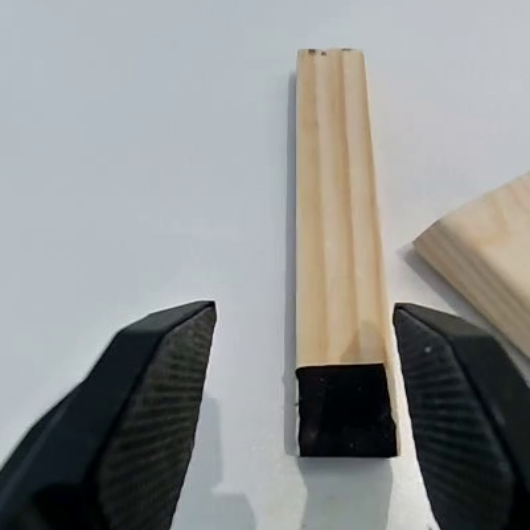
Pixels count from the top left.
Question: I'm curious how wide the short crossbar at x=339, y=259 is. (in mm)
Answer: 28 millimetres

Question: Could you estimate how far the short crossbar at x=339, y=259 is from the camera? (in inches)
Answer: 5.1 inches

